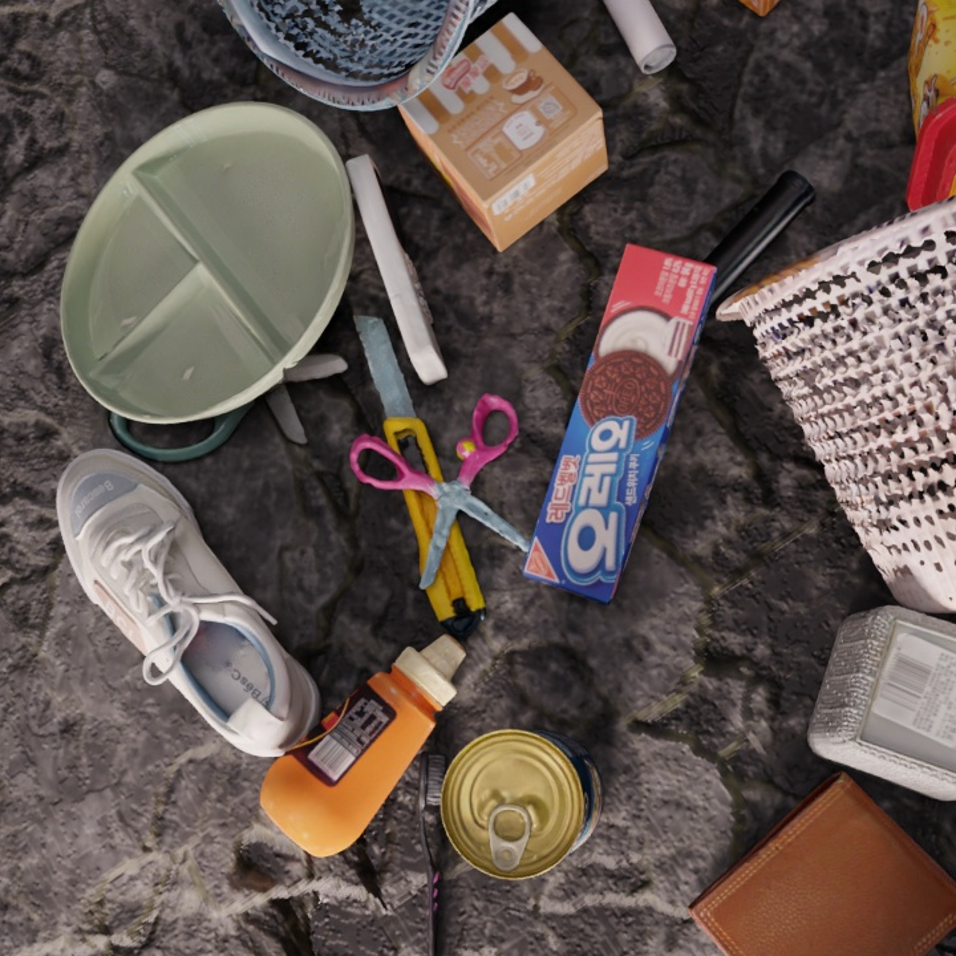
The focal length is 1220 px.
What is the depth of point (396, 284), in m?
0.78
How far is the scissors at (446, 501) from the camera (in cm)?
76.0
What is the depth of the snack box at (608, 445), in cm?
72.3
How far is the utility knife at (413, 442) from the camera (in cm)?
77.9
